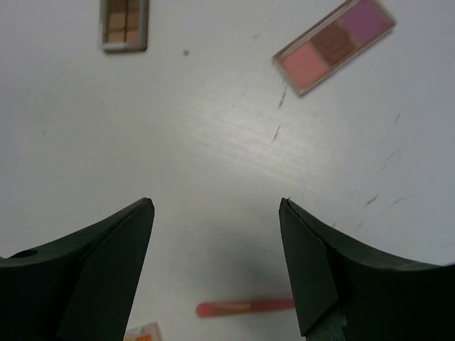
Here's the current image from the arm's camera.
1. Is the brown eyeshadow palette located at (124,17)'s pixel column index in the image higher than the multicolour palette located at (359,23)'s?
no
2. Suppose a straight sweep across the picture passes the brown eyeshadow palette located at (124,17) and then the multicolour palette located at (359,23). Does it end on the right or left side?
right
